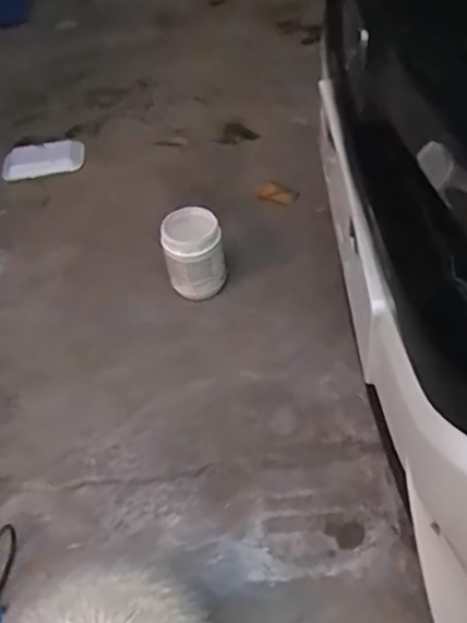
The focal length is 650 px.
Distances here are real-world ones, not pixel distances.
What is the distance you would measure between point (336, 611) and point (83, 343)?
1.820ft

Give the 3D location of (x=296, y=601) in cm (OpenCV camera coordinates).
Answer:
(7.6, 35.1, 78.6)

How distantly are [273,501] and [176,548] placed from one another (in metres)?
0.140

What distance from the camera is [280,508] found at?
2.817 ft

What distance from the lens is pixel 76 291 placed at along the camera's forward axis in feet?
3.634

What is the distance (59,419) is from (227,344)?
0.278 m

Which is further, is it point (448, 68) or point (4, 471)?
point (4, 471)

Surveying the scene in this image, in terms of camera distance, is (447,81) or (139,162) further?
(139,162)

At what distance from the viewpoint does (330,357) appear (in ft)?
3.329

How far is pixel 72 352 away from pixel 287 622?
519mm

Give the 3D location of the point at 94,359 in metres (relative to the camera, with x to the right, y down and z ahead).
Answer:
(-0.221, 0.077, 1.039)

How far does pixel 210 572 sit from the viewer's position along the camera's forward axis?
2.682 ft

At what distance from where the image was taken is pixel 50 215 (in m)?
1.231

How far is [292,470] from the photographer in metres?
0.895

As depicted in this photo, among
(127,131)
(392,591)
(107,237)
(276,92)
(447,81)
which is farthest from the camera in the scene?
(276,92)

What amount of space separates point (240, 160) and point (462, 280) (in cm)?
97.3

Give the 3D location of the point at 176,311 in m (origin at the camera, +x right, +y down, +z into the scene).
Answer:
(-0.095, 0.000, 1.088)

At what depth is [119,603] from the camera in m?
0.671

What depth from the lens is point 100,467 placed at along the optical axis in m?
0.921

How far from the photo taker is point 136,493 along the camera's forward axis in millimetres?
891

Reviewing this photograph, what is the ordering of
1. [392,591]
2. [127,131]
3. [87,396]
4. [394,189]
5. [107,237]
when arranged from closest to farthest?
[394,189], [392,591], [87,396], [107,237], [127,131]

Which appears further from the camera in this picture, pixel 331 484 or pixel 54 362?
pixel 54 362

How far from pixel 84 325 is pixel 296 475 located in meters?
0.429
